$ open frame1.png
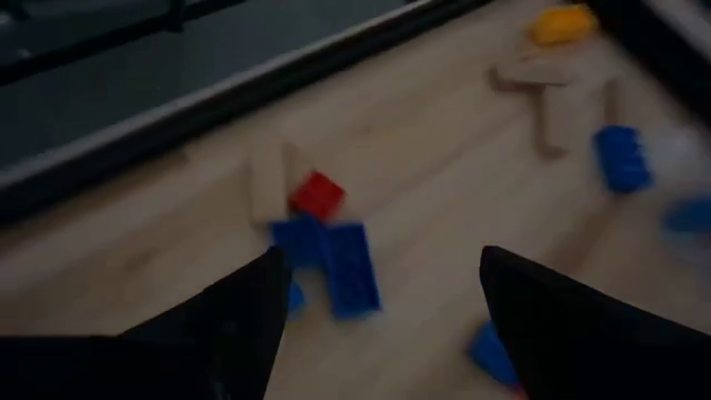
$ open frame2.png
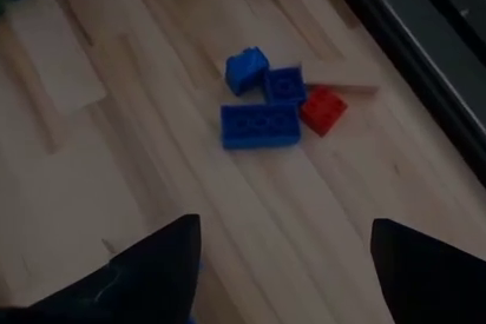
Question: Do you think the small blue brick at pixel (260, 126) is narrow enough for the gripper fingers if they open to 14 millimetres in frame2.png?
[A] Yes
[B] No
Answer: B

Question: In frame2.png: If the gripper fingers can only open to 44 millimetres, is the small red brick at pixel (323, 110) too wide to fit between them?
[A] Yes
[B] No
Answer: B

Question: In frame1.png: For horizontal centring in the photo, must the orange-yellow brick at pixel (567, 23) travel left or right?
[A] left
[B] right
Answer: A

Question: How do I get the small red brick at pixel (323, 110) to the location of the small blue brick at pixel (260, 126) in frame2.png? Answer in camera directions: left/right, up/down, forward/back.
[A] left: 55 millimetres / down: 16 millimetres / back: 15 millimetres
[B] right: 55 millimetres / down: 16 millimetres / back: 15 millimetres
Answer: A

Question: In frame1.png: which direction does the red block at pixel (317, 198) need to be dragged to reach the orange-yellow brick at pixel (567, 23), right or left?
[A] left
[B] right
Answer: B

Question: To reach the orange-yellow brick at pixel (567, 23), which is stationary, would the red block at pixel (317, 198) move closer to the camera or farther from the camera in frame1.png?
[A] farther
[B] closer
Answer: A

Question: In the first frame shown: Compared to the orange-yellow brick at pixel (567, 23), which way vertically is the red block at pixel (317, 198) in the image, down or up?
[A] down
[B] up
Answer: A

